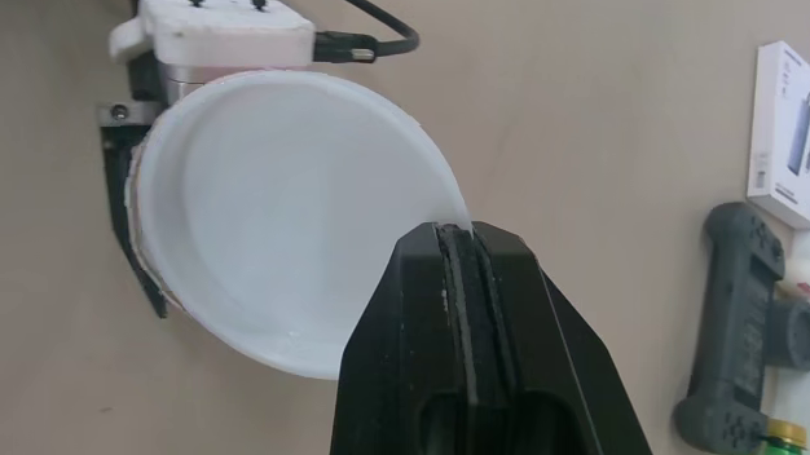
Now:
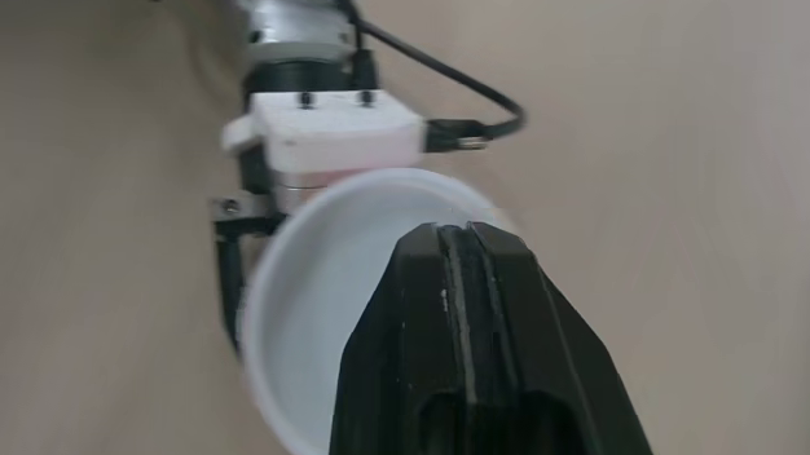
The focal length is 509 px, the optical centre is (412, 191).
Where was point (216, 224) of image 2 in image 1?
[104, 129]
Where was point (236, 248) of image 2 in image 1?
[127, 155]
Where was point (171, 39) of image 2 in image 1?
out of view
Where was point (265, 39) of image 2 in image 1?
out of view
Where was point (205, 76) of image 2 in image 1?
out of view
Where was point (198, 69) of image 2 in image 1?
out of view
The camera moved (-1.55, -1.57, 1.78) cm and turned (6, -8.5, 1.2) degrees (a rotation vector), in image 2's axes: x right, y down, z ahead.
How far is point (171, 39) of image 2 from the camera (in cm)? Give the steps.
Same point in image 1: out of view, so can't triangulate
Depth by eye ≈ 24.7 cm
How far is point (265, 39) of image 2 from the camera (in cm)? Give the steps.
Same point in image 1: out of view, so can't triangulate
Depth by eye ≈ 21.0 cm
